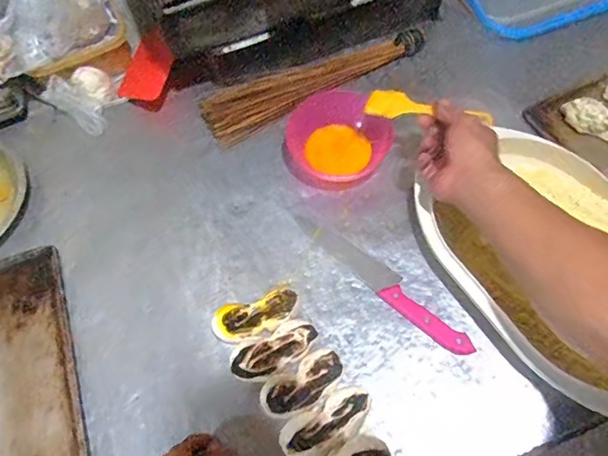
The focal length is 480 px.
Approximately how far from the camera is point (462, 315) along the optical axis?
567 millimetres

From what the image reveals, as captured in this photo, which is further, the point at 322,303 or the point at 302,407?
the point at 322,303

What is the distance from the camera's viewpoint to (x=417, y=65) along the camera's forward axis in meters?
0.769

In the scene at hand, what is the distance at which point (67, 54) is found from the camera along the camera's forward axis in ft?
2.265

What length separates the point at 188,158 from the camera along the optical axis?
2.207 ft

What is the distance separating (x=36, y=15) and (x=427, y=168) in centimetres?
58.0

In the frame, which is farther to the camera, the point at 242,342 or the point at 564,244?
the point at 242,342

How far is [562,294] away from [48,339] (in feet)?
1.791

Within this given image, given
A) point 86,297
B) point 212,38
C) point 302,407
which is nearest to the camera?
point 302,407

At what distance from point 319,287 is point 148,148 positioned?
0.315 metres

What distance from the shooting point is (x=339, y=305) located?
0.582 m

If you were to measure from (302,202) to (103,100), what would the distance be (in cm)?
34.9

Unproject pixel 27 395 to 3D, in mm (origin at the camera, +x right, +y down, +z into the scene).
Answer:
(-302, 182, 518)

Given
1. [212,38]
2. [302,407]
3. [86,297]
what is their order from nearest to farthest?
1. [302,407]
2. [86,297]
3. [212,38]

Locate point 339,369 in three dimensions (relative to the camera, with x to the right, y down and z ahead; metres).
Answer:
(0.038, 0.155, 0.525)

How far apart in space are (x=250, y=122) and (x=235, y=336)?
0.314m

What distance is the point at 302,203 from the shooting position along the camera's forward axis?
0.649 meters

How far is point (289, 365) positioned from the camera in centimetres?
52.1

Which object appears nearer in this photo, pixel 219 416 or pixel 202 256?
pixel 219 416

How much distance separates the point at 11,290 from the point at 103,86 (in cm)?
32.2

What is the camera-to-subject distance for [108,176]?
65.3cm

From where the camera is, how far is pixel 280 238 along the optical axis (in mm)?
626

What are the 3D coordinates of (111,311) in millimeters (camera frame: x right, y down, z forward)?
(-231, 100, 571)
